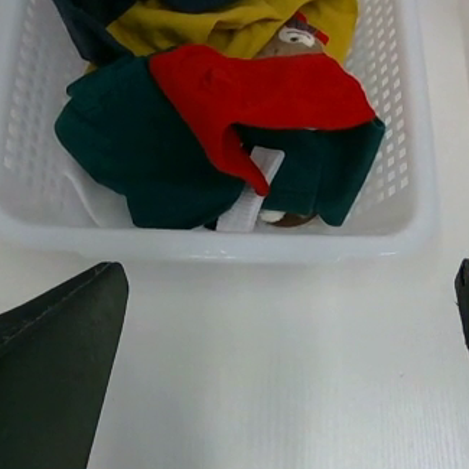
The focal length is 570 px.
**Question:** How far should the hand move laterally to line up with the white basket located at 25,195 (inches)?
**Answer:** left by 6.0 inches

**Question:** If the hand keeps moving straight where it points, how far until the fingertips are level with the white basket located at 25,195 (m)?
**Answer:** 0.133 meters

